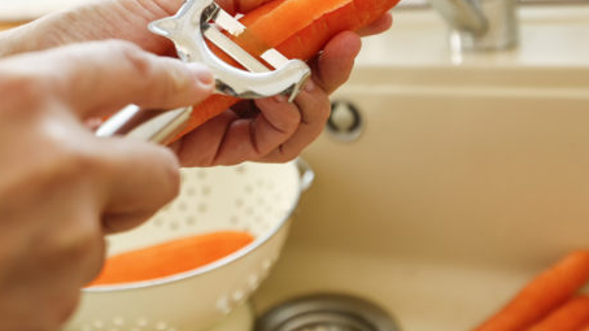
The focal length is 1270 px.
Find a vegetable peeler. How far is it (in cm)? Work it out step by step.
Position in the image: (228, 77)
Edge pixels: (99, 129), (260, 43)
Apparent span = √((260 − 99)² + (129 − 43)²) = 183 px
True span ≈ 9.2 cm
Depth = focal length × true span ÷ apparent span = 1270 × 9.2 ÷ 183 = 63.8 cm
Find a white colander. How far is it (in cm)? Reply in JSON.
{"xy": [213, 281], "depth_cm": 85.5}
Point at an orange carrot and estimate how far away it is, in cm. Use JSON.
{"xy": [340, 0], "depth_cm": 71.2}
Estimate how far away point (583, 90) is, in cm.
90.7
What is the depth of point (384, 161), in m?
1.006
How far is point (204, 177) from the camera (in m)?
1.014
